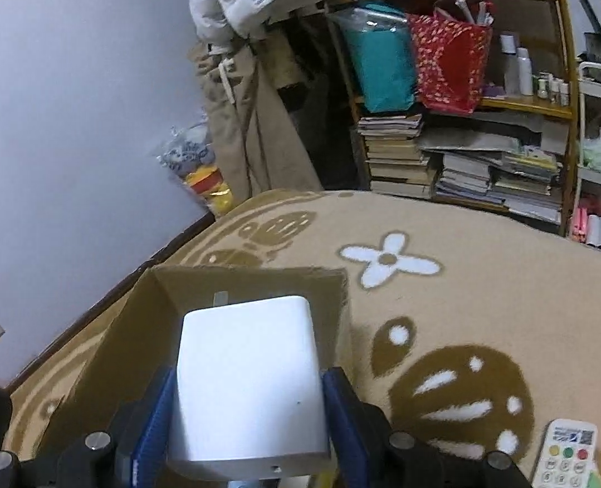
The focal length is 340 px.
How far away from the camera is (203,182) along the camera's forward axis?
3.713ft

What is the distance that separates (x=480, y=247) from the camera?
34.2 centimetres

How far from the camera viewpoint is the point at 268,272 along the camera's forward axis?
20.7 centimetres

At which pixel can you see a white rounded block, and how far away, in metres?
(250, 390), 0.097 metres

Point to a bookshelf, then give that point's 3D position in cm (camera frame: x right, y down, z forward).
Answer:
[462,139], at (48.8, -31.8, 91.5)

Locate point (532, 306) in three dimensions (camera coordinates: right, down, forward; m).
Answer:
(0.217, 0.049, 0.262)

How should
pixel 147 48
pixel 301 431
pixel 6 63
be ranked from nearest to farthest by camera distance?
pixel 301 431 → pixel 6 63 → pixel 147 48

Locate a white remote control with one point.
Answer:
(565, 465)

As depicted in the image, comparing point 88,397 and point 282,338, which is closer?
point 282,338

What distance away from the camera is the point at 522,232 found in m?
0.35

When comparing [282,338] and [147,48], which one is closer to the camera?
[282,338]

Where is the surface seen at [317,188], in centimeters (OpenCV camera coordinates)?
(6.0, -18.5, 114.5)

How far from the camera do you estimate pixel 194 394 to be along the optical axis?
0.10m

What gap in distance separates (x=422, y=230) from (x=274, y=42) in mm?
846

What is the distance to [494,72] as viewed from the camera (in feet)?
2.54

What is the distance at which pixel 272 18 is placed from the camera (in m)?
0.78

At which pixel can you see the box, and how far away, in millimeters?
(195, 290), 233 millimeters

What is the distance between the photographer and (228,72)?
3.036 feet

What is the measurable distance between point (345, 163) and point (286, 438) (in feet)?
3.81

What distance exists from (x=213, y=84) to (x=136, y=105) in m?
0.31

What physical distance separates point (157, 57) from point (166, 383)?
4.258 feet
